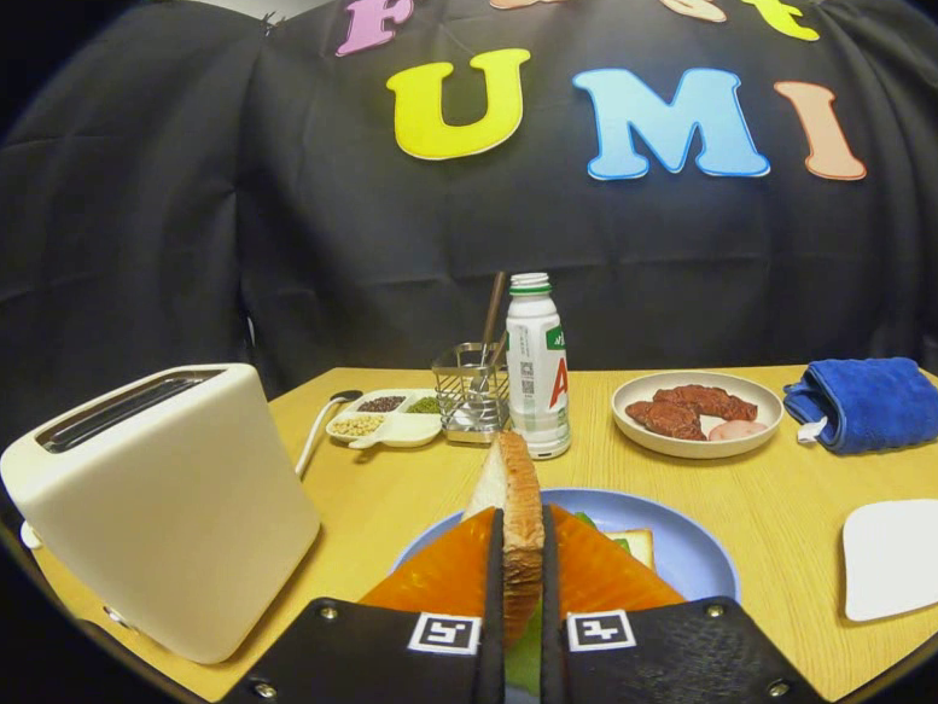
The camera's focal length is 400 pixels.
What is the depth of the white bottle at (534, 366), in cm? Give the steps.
Physical size: about 5.6 cm
Edge pixels: (508, 367), (566, 365)
Apparent size = sqrt((566 - 508)^2 + (367 - 365)^2) = 58 px
Depth = focal length * physical size / apparent size = 400 * 5.6 / 58 = 38.6 cm
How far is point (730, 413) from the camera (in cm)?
41.4
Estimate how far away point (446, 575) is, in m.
0.090
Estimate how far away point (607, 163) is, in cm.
64.8
